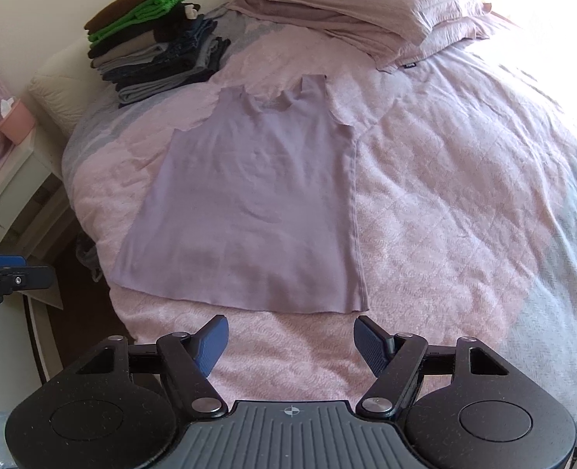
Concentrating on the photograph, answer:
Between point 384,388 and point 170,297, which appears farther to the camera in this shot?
point 170,297

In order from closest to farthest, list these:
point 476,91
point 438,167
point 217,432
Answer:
1. point 217,432
2. point 438,167
3. point 476,91

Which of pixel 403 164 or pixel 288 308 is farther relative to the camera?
pixel 403 164

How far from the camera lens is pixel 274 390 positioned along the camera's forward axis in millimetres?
311

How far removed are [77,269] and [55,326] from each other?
0.33 metres

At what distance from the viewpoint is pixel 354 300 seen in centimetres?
33.7

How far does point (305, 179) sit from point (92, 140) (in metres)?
0.63

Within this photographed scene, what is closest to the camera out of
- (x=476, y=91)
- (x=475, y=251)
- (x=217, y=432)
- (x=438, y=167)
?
(x=217, y=432)

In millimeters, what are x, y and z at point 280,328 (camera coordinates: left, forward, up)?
(11, 352, -116)

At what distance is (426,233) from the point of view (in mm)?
378

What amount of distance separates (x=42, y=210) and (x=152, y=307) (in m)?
1.18

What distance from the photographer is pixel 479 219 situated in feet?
1.23

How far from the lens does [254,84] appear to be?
621 mm

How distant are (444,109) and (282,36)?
0.50 m

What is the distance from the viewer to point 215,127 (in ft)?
1.80

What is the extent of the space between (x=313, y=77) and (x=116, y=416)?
0.66 m

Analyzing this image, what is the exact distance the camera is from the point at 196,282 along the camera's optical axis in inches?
15.16

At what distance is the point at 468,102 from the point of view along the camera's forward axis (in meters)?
0.48

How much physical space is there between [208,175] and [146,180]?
0.15 m

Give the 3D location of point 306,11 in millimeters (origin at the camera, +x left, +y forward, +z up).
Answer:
(-49, 673, 658)

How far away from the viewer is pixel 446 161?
0.43 meters

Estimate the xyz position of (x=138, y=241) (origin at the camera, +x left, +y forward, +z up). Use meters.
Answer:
(0.242, 0.429, -0.008)

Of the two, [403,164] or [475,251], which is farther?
[403,164]
